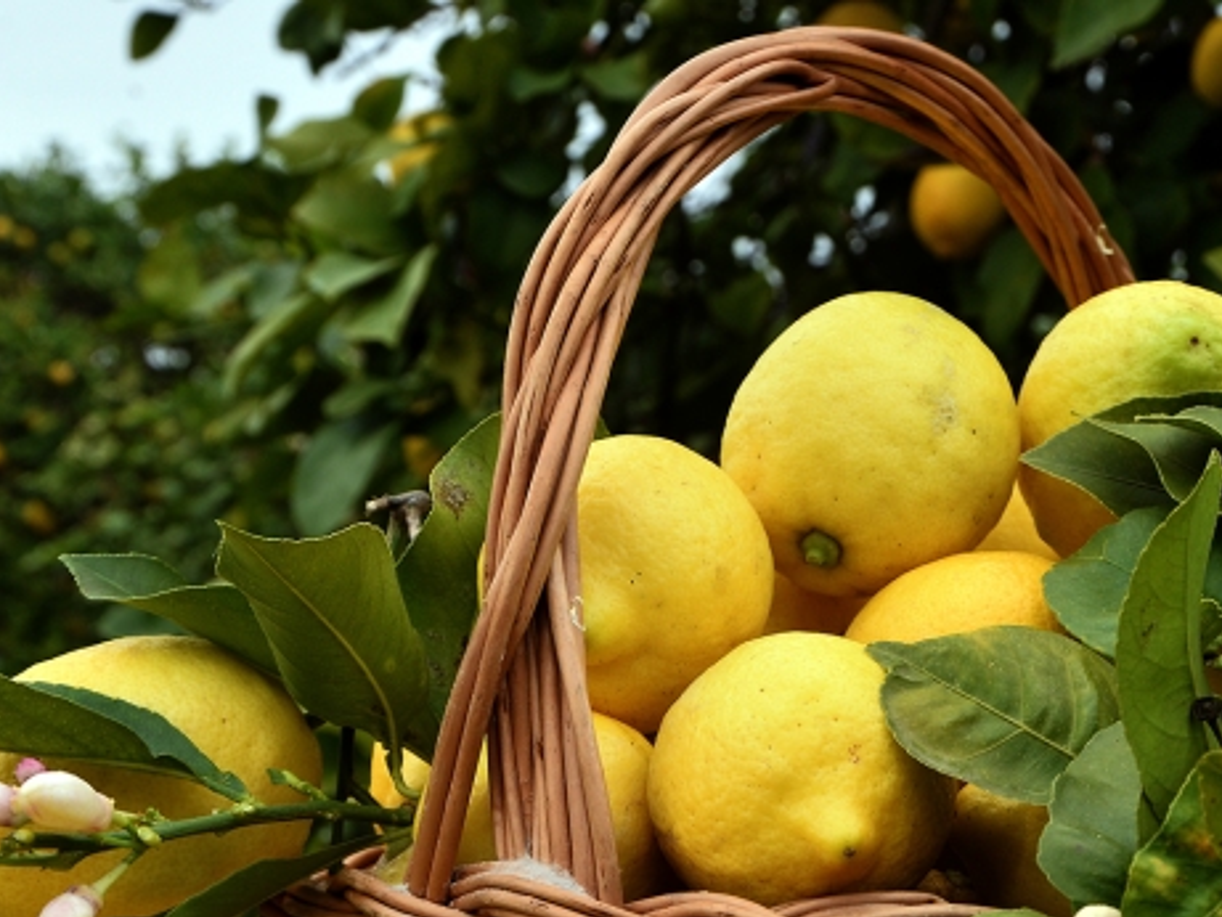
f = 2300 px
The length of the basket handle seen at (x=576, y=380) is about 21 cm.
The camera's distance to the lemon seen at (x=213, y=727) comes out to 52 cm.
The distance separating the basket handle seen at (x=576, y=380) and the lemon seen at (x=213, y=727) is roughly 12 cm.
